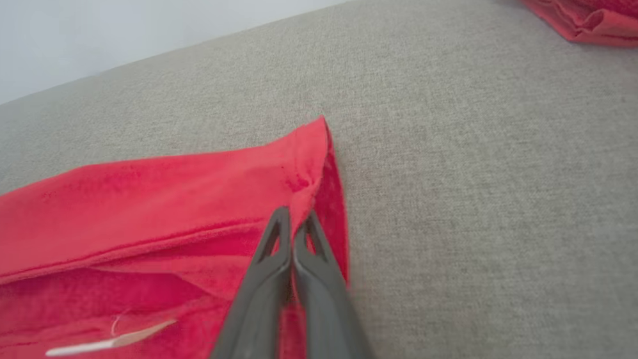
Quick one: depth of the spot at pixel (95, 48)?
53.3 centimetres.
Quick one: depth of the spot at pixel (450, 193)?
13.6 centimetres.
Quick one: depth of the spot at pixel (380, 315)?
11.0 centimetres.
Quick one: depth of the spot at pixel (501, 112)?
16.1 centimetres.
